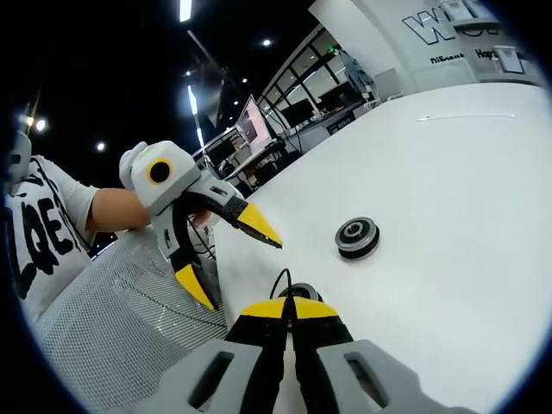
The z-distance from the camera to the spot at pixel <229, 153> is 329 centimetres.
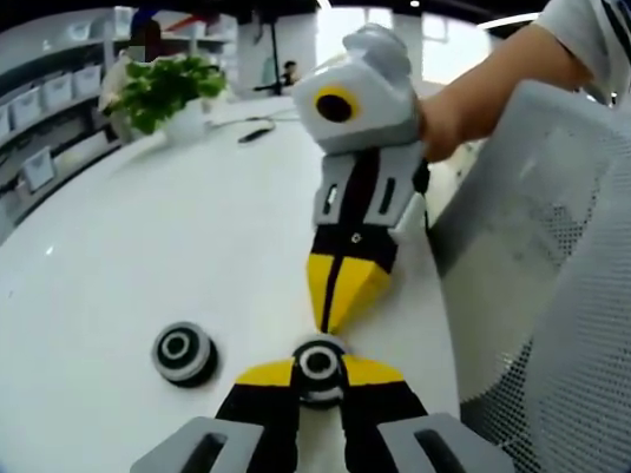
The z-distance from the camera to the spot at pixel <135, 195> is 37 centimetres.
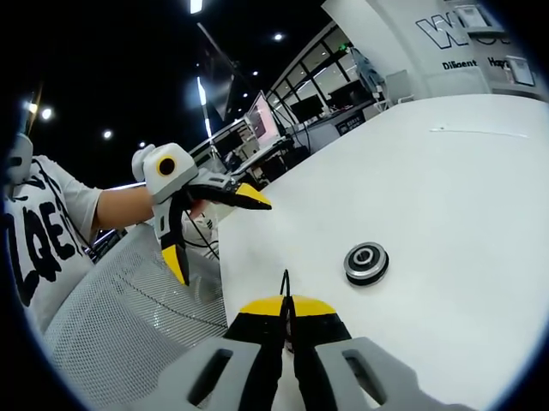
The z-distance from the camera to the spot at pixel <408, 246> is 15 centimetres.
